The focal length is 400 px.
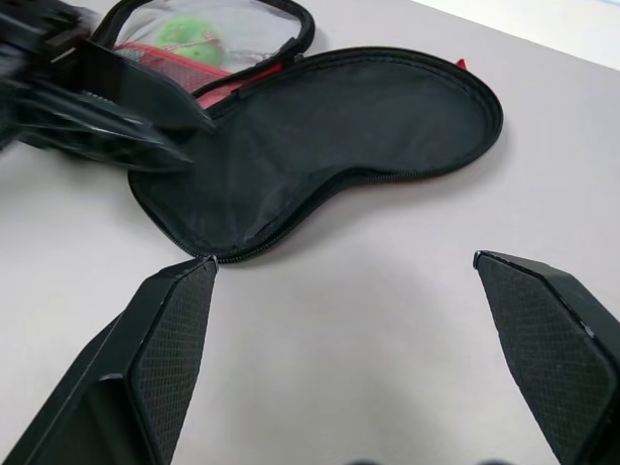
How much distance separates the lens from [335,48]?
36.3 cm

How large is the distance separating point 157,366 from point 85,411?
13 mm

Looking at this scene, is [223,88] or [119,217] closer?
[119,217]

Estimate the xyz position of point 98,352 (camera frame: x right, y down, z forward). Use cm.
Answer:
(-3.4, 1.9, 6.2)

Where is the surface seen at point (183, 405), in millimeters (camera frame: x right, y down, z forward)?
(-25, 35, 78)

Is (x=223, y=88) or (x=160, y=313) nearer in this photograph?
(x=160, y=313)

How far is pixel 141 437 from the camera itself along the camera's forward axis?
63mm

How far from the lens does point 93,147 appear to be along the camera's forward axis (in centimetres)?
20.3

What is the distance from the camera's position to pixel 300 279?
20.3 cm

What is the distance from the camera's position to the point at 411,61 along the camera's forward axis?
1.118 feet

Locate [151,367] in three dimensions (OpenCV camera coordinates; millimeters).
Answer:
(-26, 22, 65)

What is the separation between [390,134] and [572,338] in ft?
0.747

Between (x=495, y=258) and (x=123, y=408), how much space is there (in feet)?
0.277

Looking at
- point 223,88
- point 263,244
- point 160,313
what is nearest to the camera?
point 160,313

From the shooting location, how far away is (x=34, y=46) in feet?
0.558

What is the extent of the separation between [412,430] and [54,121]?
0.205 m

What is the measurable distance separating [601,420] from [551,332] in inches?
0.63

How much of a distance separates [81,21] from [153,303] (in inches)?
7.30

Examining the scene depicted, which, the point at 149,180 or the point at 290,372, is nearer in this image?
the point at 290,372

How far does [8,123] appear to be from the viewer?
0.176 m

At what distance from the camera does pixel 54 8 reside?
0.182 meters

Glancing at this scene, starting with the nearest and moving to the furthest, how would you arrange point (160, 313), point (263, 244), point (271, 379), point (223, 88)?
1. point (160, 313)
2. point (271, 379)
3. point (263, 244)
4. point (223, 88)

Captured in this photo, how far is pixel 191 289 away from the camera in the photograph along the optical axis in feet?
0.279
